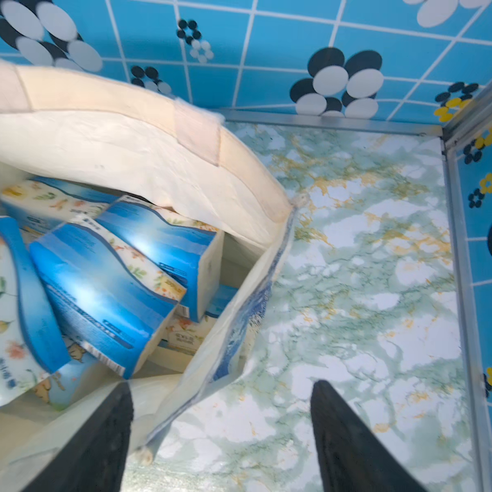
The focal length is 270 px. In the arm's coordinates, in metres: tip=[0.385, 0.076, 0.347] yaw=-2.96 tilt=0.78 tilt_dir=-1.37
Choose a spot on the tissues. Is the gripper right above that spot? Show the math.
Tissues: at (99, 277)
Going straight down, the gripper lands at: (218, 352)
Error right in the picture ≈ -0.102 m
Error up in the picture ≈ 0.063 m
Picture right, in the arm's axes = (cos(yaw), sin(yaw)) = (cos(-2.96), sin(-2.96)) = (-0.984, -0.181)
Picture up, in the arm's axes = (-sin(yaw), cos(yaw)) = (0.181, -0.984)
Move = error right * picture right + error up * picture up = -0.102 * (-0.984, -0.181) + 0.063 * (0.181, -0.984) = (0.112, -0.044) m
Target = tip + move = (0.385, 0.076) + (0.112, -0.044) = (0.497, 0.032) m
Distance to move = sqrt(0.112^2 + (-0.044)^2) = 0.120 m
Lined up (within 0.02 m)? 0.120 >= 0.02, so no
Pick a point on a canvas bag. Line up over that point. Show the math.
Canvas bag: at (83, 140)
Going straight down, the gripper lands at: (218, 352)
Error right in the picture ≈ -0.108 m
Error up in the picture ≈ 0.155 m
Picture right, in the arm's axes = (cos(yaw), sin(yaw)) = (cos(-2.96), sin(-2.96)) = (-0.984, -0.181)
Picture up, in the arm's axes = (-sin(yaw), cos(yaw)) = (0.181, -0.984)
Move = error right * picture right + error up * picture up = -0.108 * (-0.984, -0.181) + 0.155 * (0.181, -0.984) = (0.134, -0.133) m
Target = tip + move = (0.385, 0.076) + (0.134, -0.133) = (0.519, -0.057) m
Distance to move = sqrt(0.134^2 + (-0.133)^2) = 0.189 m
Lined up to begin with (within 0.02 m)? 0.189 >= 0.02, so no
